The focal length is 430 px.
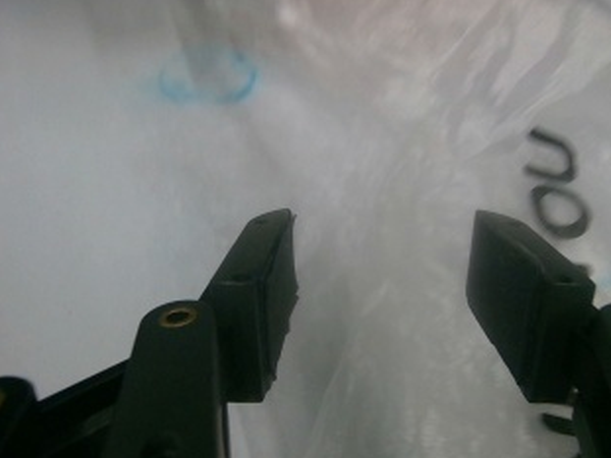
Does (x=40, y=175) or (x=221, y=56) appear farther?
(x=221, y=56)

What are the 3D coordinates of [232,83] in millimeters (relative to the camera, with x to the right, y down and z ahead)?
(-36, -74, 223)

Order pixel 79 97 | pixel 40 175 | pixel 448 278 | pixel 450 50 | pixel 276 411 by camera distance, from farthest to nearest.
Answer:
pixel 450 50
pixel 79 97
pixel 40 175
pixel 448 278
pixel 276 411

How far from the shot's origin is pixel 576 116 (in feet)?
0.696

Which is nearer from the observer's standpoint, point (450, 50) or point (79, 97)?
point (79, 97)

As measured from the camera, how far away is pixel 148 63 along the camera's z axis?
0.752 ft

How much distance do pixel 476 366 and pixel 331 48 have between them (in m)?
0.181

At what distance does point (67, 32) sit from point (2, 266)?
0.138 meters

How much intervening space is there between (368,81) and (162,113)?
105mm

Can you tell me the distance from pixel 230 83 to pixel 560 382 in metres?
0.200

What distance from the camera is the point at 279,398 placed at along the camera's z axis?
14.5 centimetres

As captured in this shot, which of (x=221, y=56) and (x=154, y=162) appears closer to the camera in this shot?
(x=154, y=162)

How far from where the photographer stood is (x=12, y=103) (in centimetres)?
21.4

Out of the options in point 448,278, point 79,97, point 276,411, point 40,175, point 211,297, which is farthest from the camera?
point 79,97

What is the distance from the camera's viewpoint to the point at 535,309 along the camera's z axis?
0.073 m

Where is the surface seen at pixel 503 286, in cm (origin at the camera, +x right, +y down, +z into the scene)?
(4.1, 1.2, 8.5)

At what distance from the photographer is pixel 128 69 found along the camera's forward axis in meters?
0.227

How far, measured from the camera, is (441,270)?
0.169 metres

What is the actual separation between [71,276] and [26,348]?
2.8 cm

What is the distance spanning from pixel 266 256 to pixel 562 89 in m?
0.221

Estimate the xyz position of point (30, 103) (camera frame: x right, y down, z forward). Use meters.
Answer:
(-0.128, -0.059, 0.214)

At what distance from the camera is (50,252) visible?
17.4 centimetres

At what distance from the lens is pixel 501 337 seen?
3.33 inches
